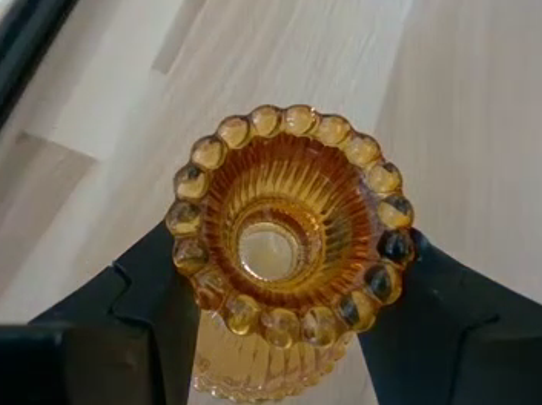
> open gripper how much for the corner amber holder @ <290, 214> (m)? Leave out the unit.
0.037
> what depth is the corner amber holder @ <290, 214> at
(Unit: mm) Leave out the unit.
94
